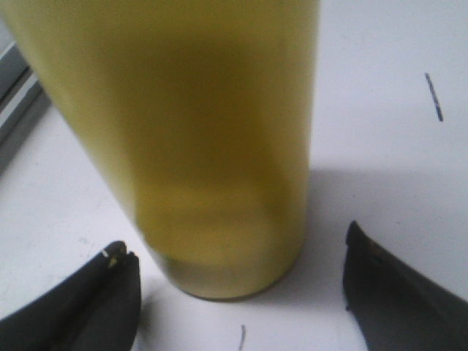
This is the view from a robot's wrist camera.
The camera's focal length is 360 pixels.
distance left right from fingers to the cup, in centimeters? Return JSON. Positive means left.
Answer:
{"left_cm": 1.1}
From the gripper's perspective, how far above or below its aim is the cup, in centimeters? Return JSON. Count down as positive.
Answer:
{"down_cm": -6.0}
How far off is the cup from whoever took this picture, in centimeters? Return JSON.
Answer:
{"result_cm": 6.3}
